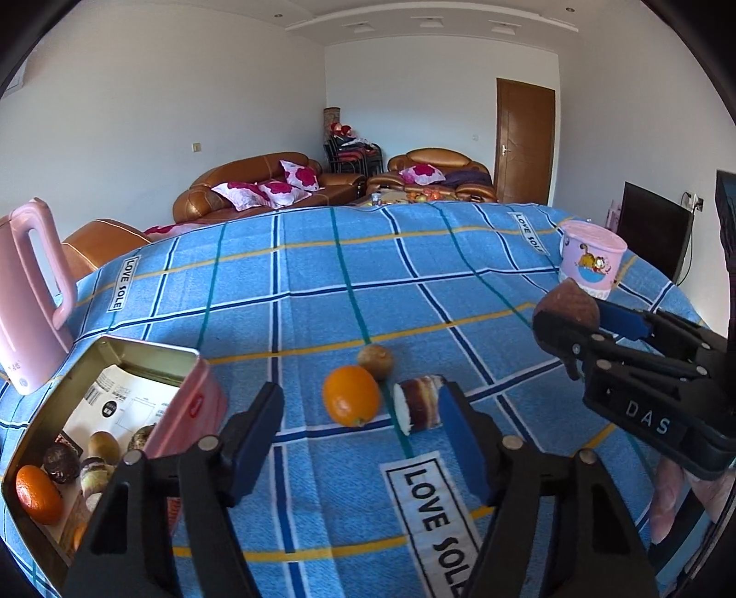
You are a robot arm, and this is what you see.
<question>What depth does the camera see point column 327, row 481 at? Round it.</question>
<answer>Approximately 0.14 meters</answer>
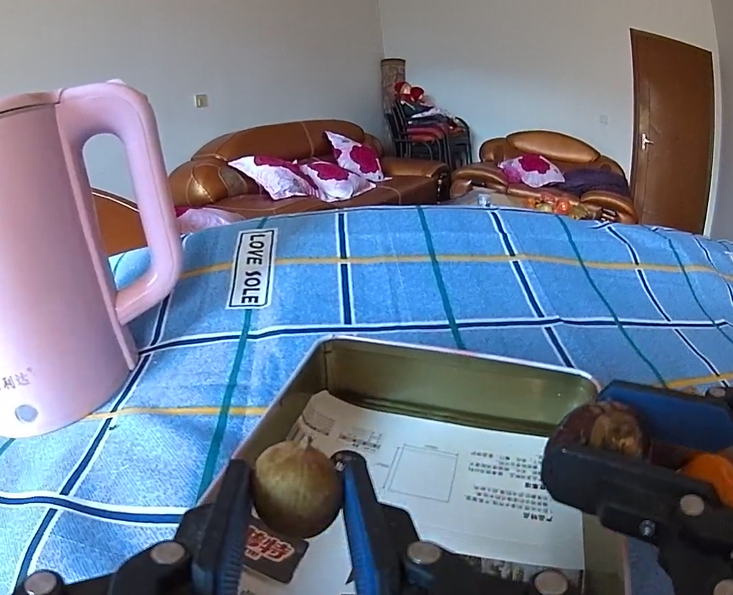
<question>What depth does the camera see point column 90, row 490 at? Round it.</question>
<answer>Approximately 0.17 meters</answer>
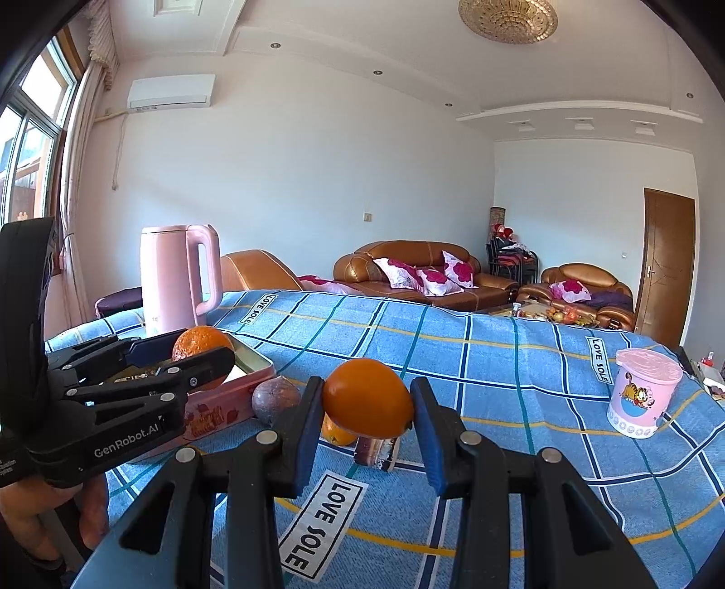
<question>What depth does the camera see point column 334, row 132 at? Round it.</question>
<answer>Approximately 2.40 meters</answer>
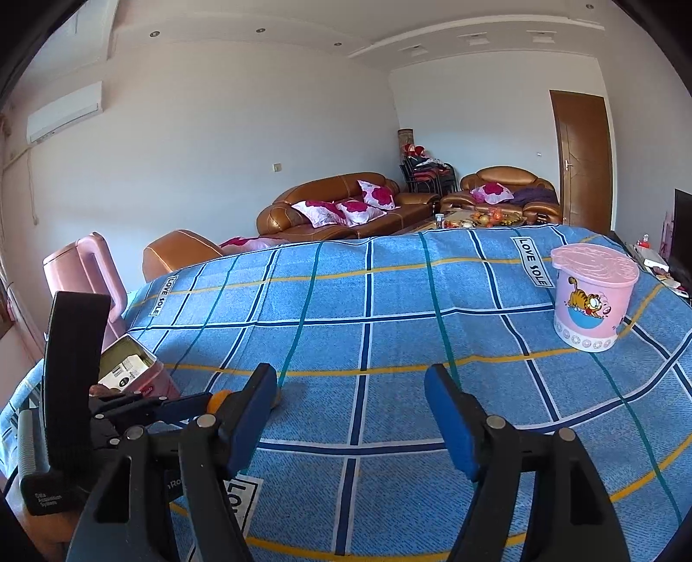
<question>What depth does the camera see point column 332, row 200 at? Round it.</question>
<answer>Approximately 2.69 meters</answer>
